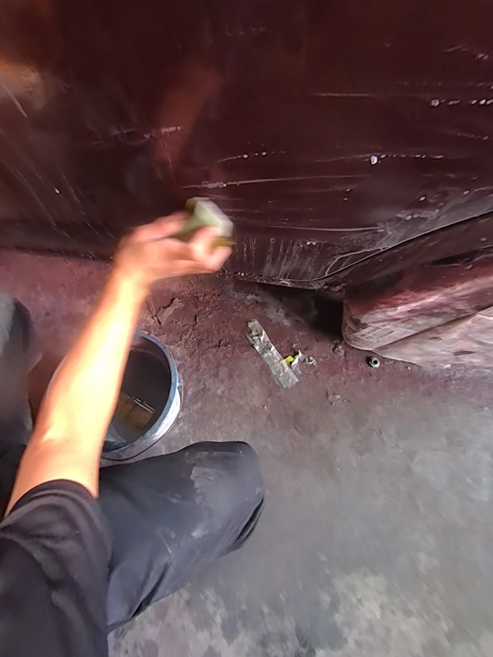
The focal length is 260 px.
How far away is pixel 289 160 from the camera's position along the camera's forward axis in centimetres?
29.5

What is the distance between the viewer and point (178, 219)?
381 millimetres

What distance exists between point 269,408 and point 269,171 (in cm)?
62.7

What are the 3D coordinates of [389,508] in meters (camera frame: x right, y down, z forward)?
(0.361, 0.454, 0.661)

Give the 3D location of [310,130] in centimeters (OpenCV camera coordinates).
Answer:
(6.4, -19.7, 26.0)

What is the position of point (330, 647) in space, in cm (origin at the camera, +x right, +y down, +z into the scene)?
(17.4, 66.0, 54.2)

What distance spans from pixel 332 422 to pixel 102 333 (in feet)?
2.145

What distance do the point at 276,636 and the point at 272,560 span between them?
116mm

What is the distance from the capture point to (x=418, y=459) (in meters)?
0.698

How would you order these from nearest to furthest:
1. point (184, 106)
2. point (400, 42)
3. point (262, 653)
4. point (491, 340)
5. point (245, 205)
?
point (400, 42), point (245, 205), point (184, 106), point (262, 653), point (491, 340)

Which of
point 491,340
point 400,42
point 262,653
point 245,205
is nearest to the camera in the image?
point 400,42

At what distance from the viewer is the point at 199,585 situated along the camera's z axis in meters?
0.576

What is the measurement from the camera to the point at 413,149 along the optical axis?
0.852 feet

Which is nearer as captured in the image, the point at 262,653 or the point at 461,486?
the point at 262,653

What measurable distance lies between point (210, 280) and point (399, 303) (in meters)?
0.630

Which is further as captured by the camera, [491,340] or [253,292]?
[253,292]

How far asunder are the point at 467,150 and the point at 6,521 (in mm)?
529

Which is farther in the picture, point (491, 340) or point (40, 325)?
point (40, 325)

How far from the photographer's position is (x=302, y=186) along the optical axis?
32.4cm

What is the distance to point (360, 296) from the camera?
1.938 ft

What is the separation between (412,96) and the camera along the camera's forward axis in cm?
22.1

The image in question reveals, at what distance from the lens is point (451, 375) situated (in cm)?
80.5

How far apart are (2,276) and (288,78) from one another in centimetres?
112.9
